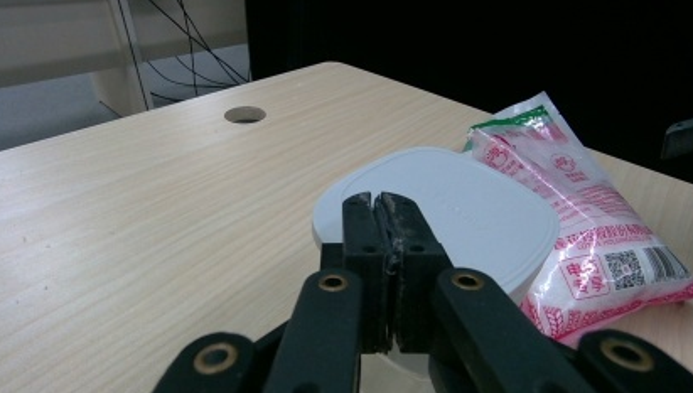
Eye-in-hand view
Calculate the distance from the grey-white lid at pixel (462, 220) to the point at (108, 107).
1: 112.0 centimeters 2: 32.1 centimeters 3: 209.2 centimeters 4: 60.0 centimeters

3

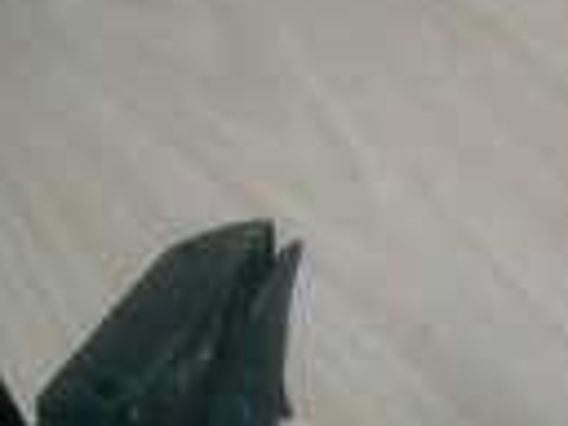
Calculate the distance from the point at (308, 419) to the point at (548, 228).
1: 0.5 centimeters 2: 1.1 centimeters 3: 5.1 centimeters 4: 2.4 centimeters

3

